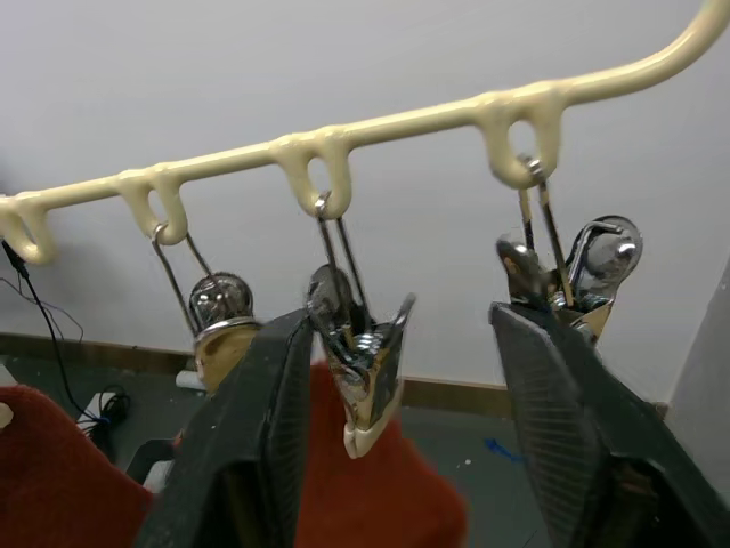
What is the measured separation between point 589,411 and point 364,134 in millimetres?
78

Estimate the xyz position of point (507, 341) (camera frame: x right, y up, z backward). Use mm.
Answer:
(31, -15, -97)

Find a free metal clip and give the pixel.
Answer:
(356, 378)

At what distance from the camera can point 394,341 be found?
0.116 meters

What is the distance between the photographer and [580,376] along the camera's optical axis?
0.231ft

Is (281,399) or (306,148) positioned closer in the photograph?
(281,399)

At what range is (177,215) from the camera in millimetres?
134

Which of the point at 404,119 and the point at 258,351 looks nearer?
the point at 258,351

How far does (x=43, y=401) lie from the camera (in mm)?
184

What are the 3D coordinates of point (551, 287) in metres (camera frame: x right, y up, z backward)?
(0.048, -0.004, -0.114)

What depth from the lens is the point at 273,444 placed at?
0.064m

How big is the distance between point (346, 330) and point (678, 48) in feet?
0.323

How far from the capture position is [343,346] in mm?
108

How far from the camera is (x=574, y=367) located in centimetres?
7.2

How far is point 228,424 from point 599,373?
5.8cm

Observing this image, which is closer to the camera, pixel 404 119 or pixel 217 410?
pixel 217 410

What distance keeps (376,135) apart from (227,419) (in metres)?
0.079

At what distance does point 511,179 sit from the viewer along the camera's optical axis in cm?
10.4
